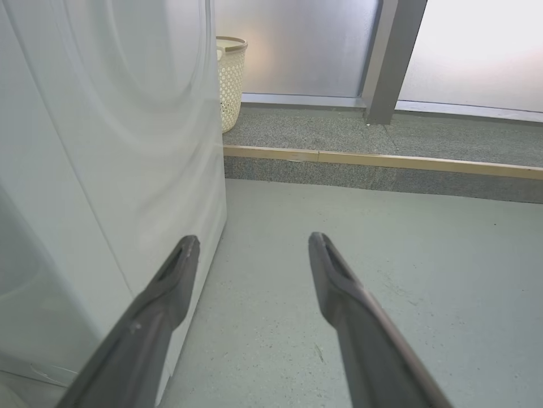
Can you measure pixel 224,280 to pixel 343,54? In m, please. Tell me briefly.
Pixel 224,280 and pixel 343,54 are 0.872 m apart.

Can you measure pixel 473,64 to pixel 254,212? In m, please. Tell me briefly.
Pixel 473,64 and pixel 254,212 are 0.915 m apart.

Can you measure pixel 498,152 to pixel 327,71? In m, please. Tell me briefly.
Pixel 498,152 and pixel 327,71 are 0.607 m apart.

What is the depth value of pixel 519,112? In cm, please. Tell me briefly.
Pixel 519,112 appears at a camera distance of 104.9 cm.

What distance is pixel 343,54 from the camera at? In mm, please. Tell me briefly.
In this image, the depth of pixel 343,54 is roughly 992 mm.

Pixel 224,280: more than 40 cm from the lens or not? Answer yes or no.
yes

